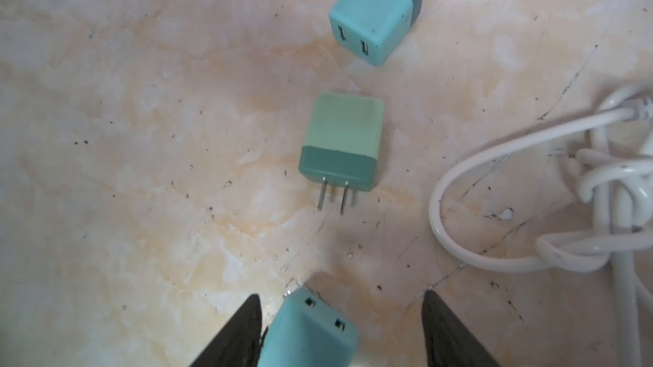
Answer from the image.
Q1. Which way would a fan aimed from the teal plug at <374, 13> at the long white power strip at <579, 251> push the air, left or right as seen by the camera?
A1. right

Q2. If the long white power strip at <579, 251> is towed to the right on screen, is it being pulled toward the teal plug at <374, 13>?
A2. no

